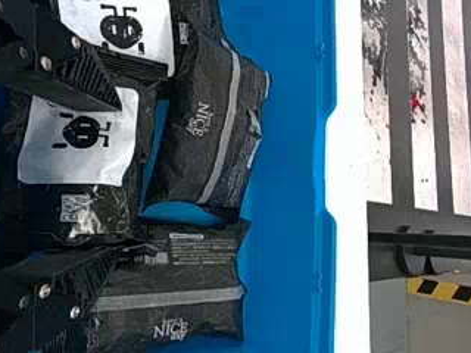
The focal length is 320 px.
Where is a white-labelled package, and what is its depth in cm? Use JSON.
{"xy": [78, 140], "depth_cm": 16.2}
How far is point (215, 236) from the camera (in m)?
0.226
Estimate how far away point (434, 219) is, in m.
2.370
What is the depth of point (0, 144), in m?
0.163
